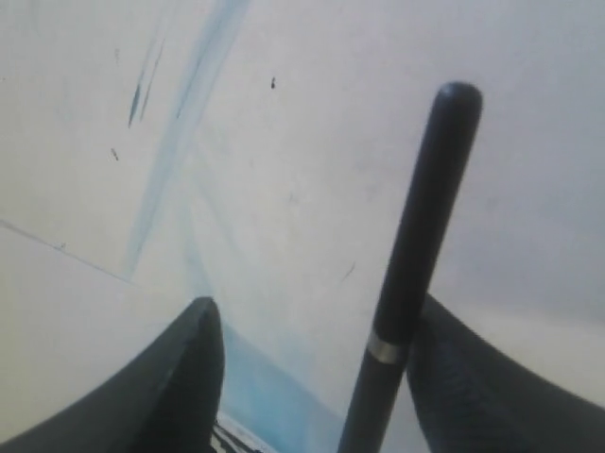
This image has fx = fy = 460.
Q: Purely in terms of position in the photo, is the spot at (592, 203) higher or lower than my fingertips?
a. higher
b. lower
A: a
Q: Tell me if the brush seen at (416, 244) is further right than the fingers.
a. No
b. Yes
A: b
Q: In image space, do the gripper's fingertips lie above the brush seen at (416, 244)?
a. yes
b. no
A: b
